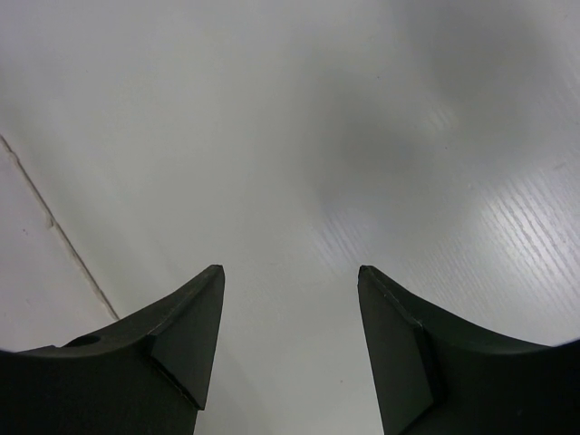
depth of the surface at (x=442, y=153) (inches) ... 9
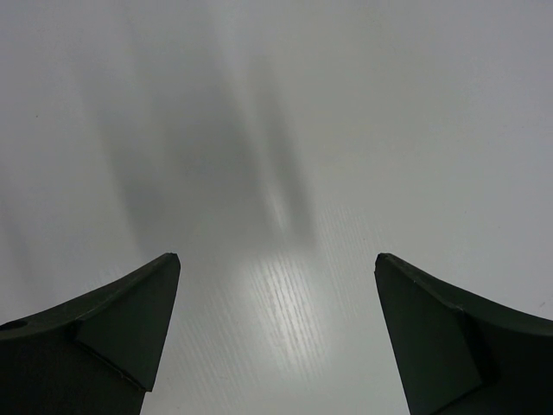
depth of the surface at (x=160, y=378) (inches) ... 11
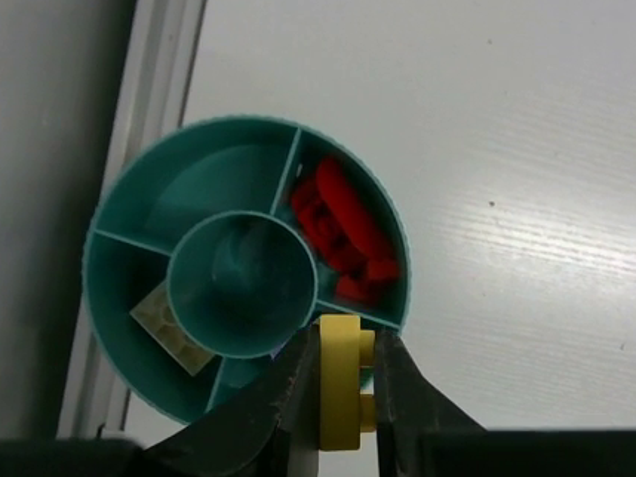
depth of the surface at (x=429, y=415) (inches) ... 3
